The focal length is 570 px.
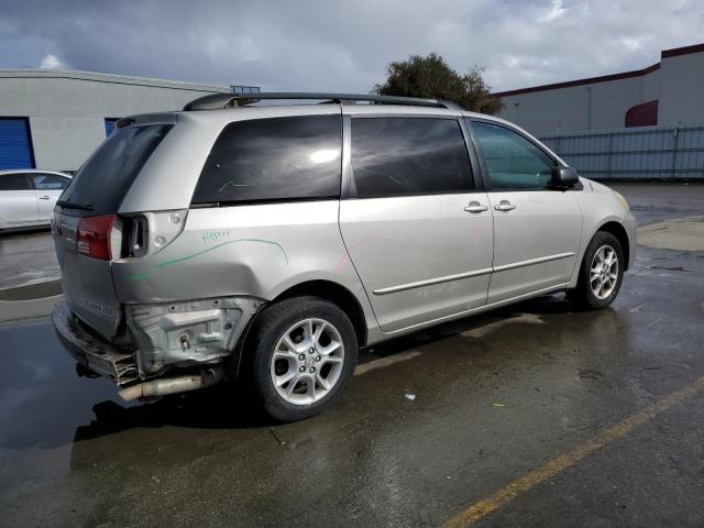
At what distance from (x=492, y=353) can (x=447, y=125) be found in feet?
6.05

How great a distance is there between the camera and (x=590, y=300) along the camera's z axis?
5523mm

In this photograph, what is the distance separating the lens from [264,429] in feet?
11.4

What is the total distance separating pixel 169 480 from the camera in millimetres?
2984

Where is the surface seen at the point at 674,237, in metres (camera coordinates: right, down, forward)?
(5.84, -0.49, 10.35)

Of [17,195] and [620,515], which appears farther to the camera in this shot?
[17,195]

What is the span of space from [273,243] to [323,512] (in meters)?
1.45

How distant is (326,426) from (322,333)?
563 millimetres

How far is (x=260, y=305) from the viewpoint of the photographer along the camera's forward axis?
326 centimetres

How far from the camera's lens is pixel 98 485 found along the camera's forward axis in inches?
116

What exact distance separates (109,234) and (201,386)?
3.22ft

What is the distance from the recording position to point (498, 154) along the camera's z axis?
4.71 metres

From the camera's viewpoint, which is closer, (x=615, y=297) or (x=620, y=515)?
(x=620, y=515)

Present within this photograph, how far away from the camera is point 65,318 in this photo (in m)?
3.76

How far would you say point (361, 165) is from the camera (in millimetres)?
3760

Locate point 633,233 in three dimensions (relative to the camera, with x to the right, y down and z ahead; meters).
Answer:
(2.85, -0.31, 5.80)

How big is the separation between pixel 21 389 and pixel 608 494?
12.9 feet

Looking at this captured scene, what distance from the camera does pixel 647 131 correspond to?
2730 centimetres

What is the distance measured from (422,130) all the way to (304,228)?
4.50 ft

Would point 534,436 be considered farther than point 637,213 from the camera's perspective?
No

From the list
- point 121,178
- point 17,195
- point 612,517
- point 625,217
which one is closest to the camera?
point 612,517

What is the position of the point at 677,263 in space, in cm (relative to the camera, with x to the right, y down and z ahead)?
(455, -1, 800)

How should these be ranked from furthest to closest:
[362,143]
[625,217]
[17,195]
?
1. [17,195]
2. [625,217]
3. [362,143]
